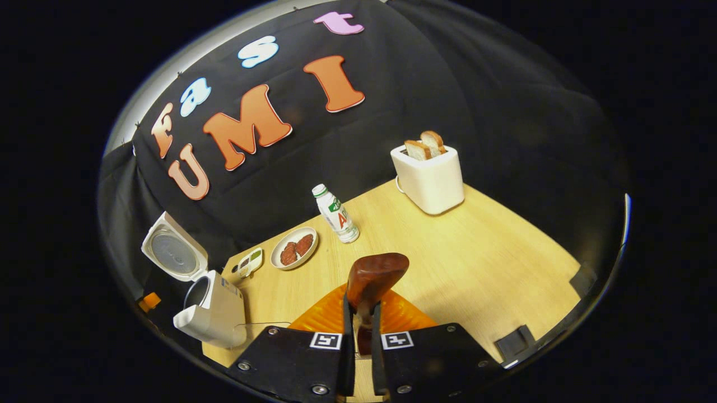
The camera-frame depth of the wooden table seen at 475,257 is 0.267 m.
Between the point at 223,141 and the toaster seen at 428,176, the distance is 0.809 m.
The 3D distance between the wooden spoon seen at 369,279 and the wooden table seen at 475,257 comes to 0.286 m.
